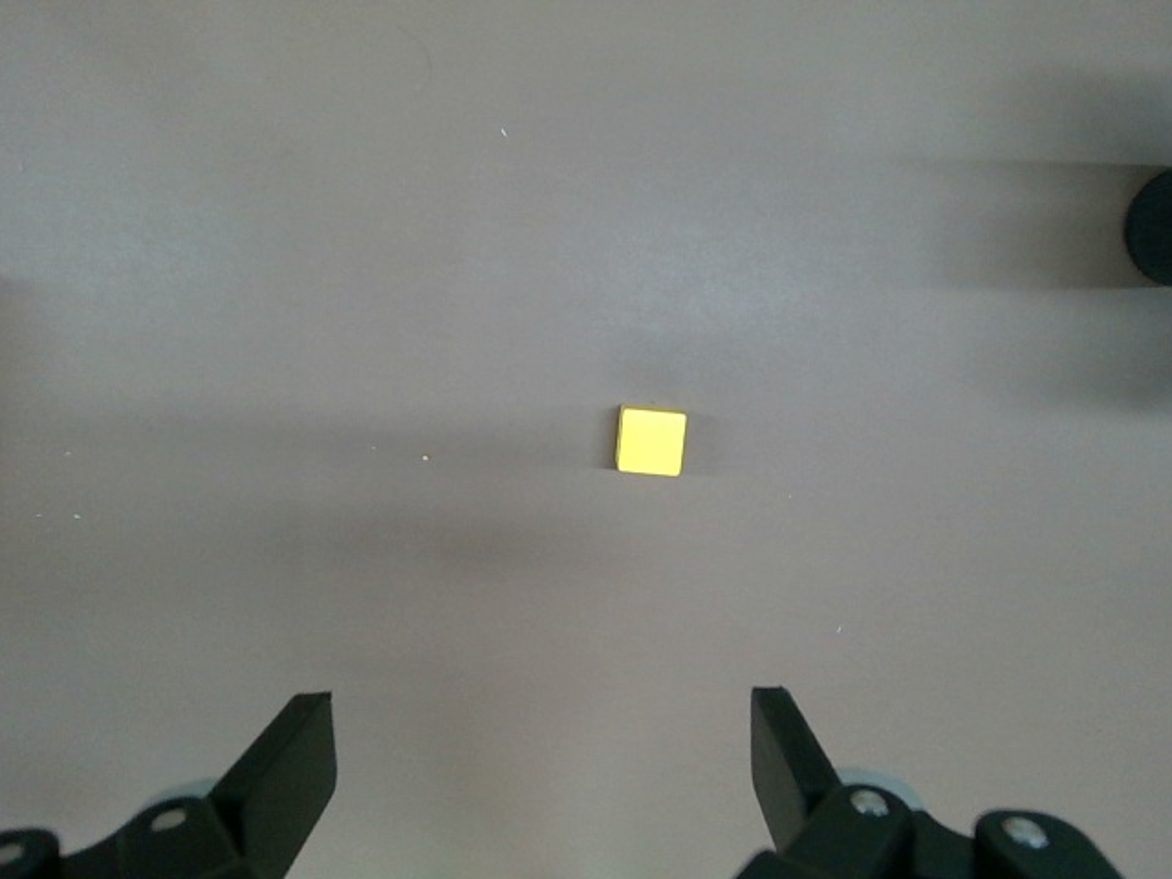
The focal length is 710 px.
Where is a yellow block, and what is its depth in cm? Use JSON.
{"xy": [649, 431], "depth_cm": 55.3}
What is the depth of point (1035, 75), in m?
0.555
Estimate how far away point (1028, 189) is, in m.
0.567
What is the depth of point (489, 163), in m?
0.573
